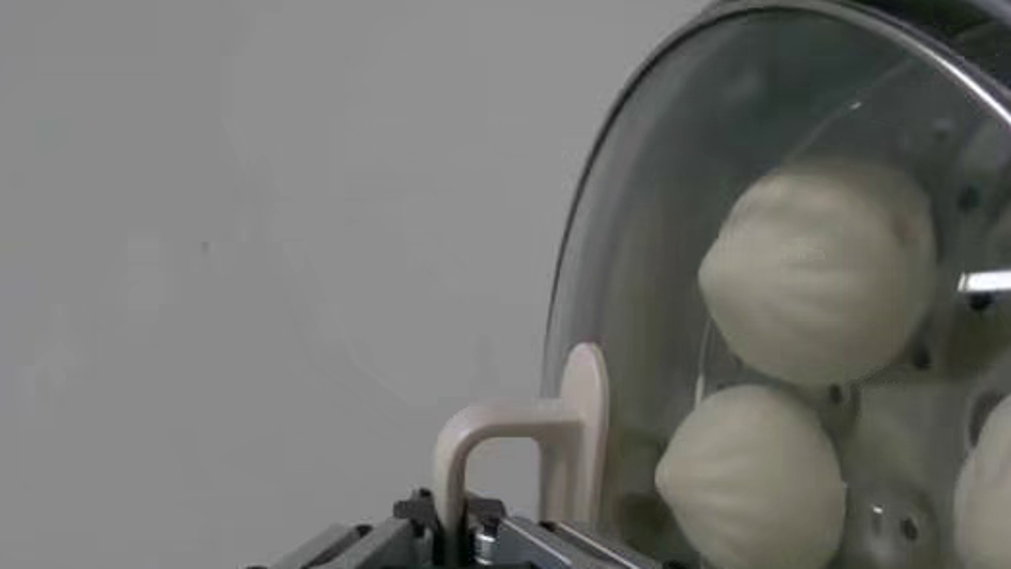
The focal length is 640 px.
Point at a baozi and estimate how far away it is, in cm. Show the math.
Position in the image: (748, 477)
Endpoints: (697, 550), (820, 426)
Size in the image = √((820 − 697)² + (550 − 426)²) = 175 px
Actual size ≈ 6.8 cm
Distance = focal length × actual size ÷ size in the image = 640 × 6.8 ÷ 175 = 24.9 cm
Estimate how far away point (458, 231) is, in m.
0.489
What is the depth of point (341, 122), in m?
0.485
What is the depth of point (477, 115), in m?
0.488
